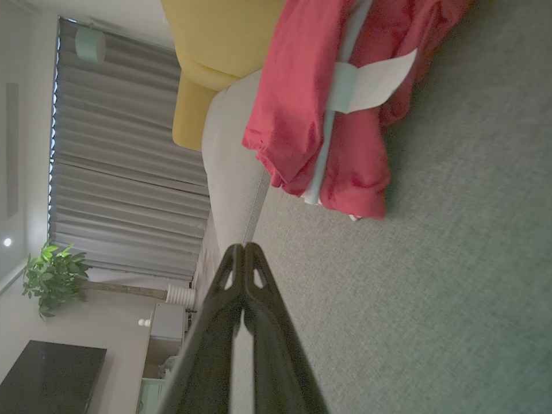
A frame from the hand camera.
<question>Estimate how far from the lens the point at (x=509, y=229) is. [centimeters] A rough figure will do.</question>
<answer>approx. 12 cm</answer>
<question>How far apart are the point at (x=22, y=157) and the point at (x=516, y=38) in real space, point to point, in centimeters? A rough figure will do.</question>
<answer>approx. 425 cm</answer>
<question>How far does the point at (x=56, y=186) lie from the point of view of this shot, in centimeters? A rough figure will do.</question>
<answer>approx. 328 cm</answer>
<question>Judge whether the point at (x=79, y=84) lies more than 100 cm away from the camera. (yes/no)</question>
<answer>yes</answer>
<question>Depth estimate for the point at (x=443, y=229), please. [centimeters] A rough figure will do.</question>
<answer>approx. 14 cm</answer>
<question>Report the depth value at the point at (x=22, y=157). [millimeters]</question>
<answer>approx. 3004 mm</answer>
